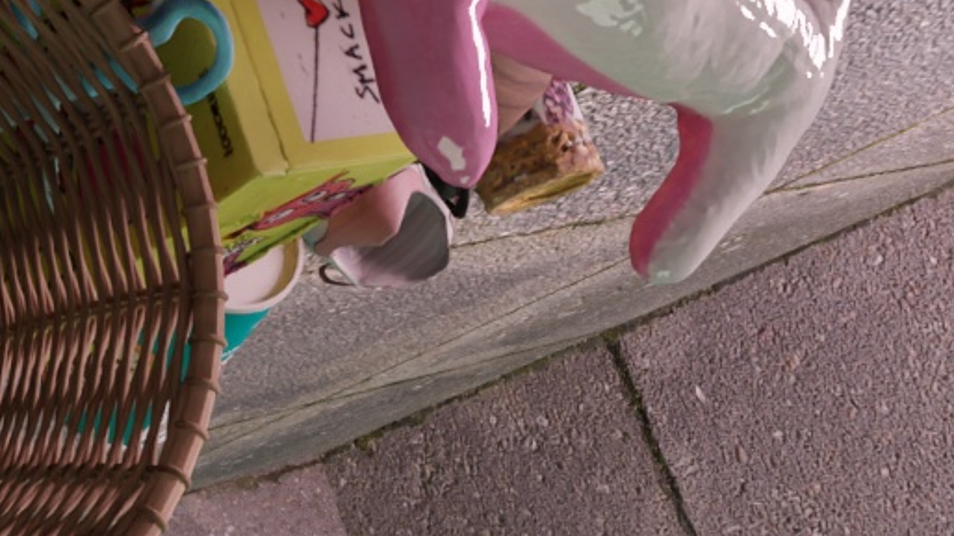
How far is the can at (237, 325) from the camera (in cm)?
90.6
